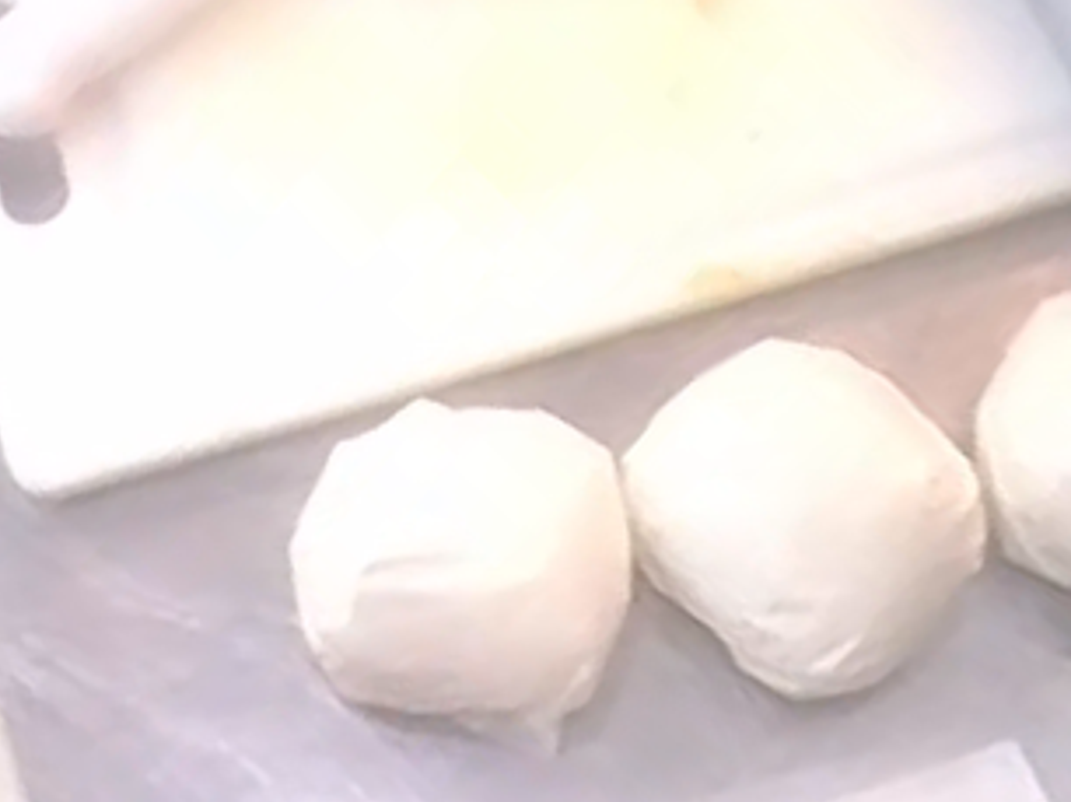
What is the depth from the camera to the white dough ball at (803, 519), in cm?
51.7
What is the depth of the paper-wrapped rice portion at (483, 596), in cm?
51.4
